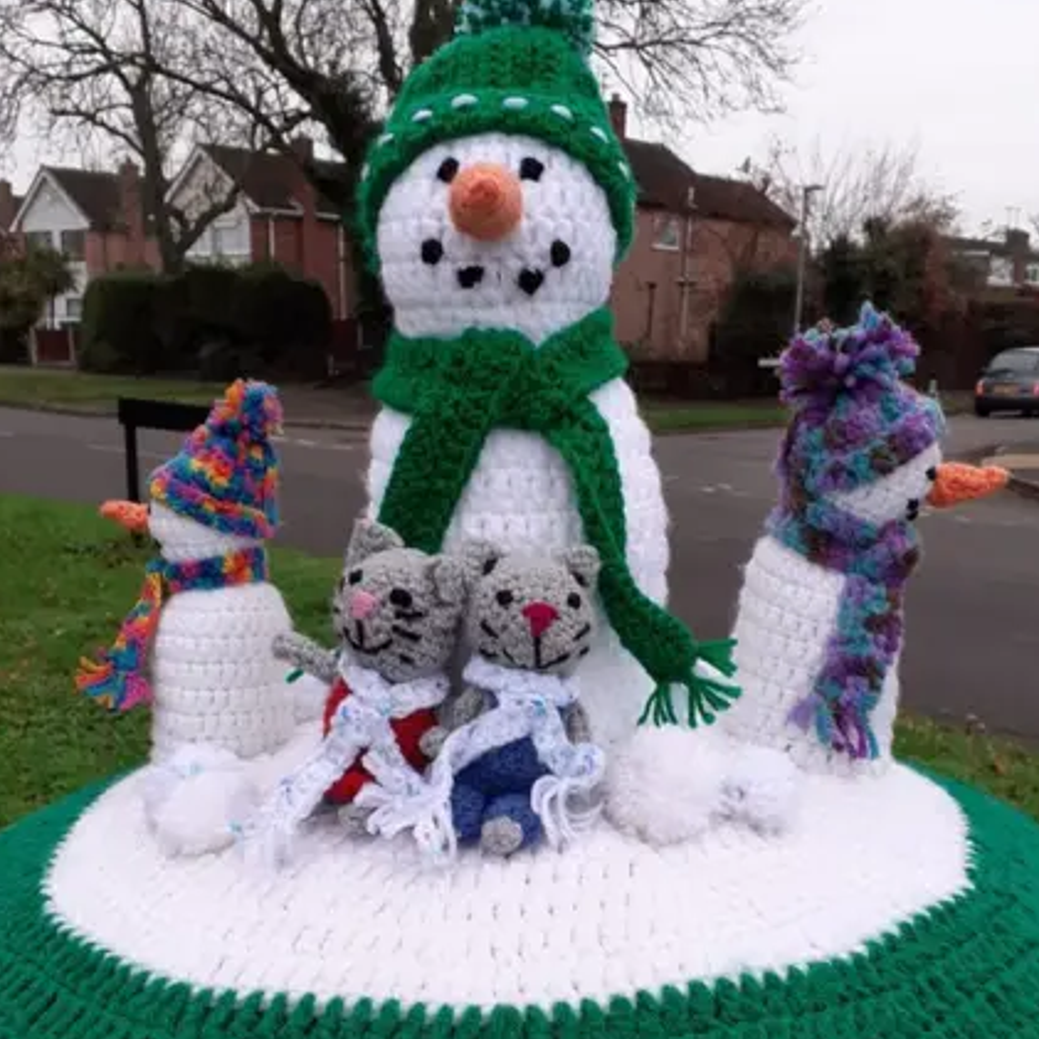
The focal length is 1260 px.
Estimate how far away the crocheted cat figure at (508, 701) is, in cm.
129.2
